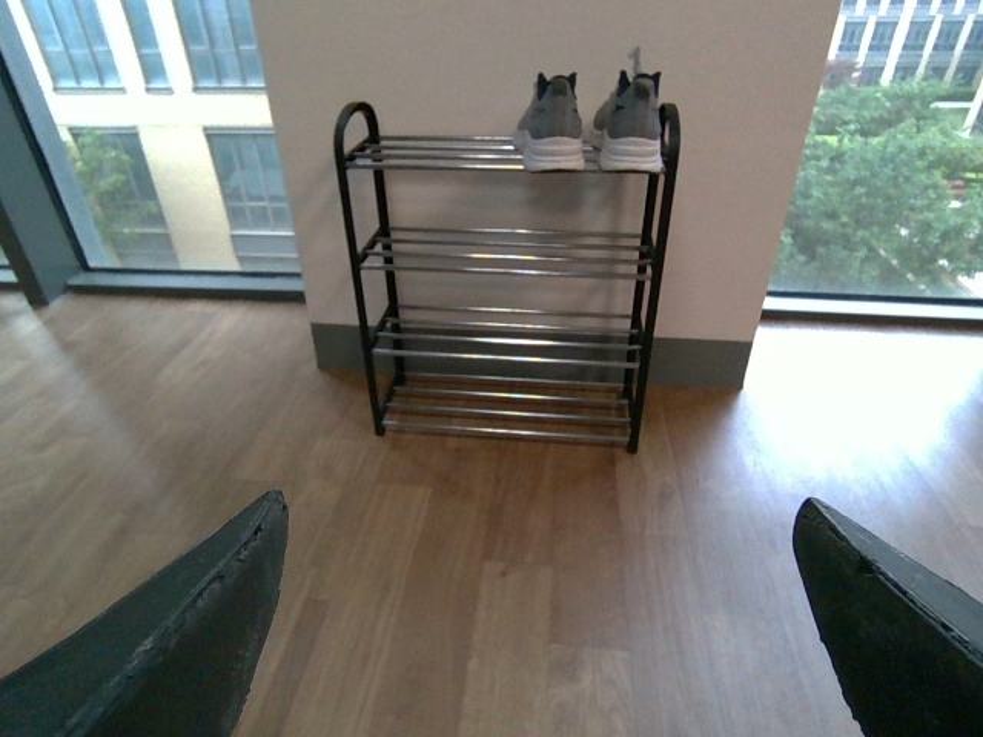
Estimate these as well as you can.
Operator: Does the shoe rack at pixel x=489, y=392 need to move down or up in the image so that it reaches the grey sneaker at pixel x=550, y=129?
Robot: up
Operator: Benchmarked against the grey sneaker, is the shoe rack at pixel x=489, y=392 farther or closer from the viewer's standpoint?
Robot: farther
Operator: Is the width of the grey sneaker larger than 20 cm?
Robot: no
